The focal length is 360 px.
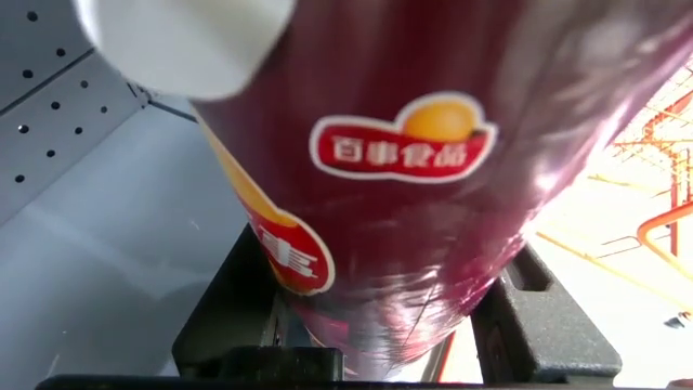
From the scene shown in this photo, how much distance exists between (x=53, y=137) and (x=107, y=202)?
6.1 centimetres

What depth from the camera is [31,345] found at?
0.184 m

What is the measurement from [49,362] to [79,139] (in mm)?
155

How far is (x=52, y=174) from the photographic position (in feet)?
0.809

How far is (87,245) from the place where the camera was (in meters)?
0.220

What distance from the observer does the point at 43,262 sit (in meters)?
0.209

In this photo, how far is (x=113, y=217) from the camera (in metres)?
0.235

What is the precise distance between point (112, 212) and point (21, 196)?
5.9 cm

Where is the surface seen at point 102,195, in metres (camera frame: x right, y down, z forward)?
(-0.165, -0.003, 0.241)

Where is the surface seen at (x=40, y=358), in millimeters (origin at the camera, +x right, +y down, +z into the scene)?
(-156, 81, 182)

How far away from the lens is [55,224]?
22.3 centimetres

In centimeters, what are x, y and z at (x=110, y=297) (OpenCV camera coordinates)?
(-13.5, 5.6, 20.6)

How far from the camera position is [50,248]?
21.5 cm

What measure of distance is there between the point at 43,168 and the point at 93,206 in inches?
1.87

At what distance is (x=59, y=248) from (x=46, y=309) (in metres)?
0.039

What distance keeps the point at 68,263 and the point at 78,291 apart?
21 mm

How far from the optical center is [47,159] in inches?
9.64

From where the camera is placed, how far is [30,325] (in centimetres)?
18.9
